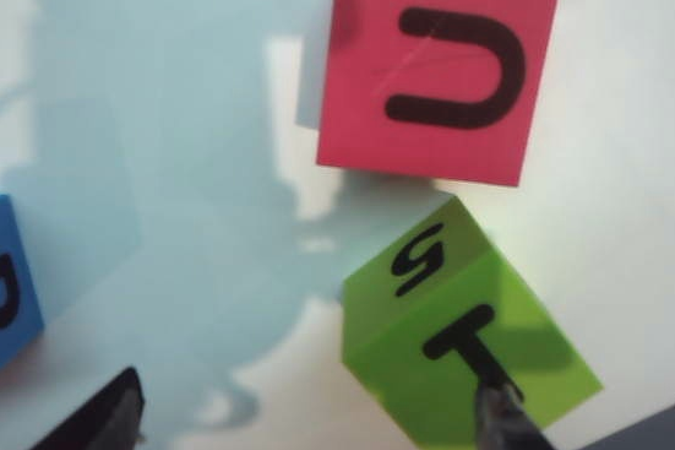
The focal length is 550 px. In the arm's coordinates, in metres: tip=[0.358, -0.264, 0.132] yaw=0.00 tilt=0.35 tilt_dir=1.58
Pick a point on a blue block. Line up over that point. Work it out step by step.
Blue block: at (0, 316)
Where the gripper would land: (334, 234)
Error right in the image ≈ -0.103 m
Error up in the image ≈ -0.023 m
Image right, in the arm's axes = (cos(yaw), sin(yaw)) = (cos(0.00), sin(0.00)) = (1.000, 0.000)
Image up, in the arm's axes = (-sin(yaw), cos(yaw)) = (0.000, 1.000)
Move = error right × image right + error up × image up = -0.103 × (1.000, 0.000) + (-0.023) × (0.000, 1.000) = (-0.103, -0.023) m
Target = tip + move = (0.358, -0.264) + (-0.103, -0.023) = (0.255, -0.287) m
Length of the move = √((-0.103)² + (-0.023)²) = 0.106 m
Lined up before the move (within 0.02 m)? 0.106 ≥ 0.02, so no
